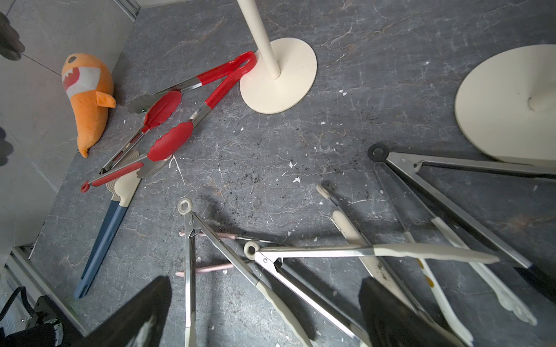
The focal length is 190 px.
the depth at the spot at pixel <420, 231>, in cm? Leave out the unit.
22.1

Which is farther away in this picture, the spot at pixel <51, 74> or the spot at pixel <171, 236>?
spot at pixel <51, 74>

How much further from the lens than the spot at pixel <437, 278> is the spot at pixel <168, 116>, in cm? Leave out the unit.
19.9

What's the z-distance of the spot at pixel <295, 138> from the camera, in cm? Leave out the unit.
30.2

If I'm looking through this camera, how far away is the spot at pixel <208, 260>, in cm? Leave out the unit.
30.6

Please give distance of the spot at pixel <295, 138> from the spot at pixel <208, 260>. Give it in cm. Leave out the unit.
22.5

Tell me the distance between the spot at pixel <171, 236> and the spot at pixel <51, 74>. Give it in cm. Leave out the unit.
54.4

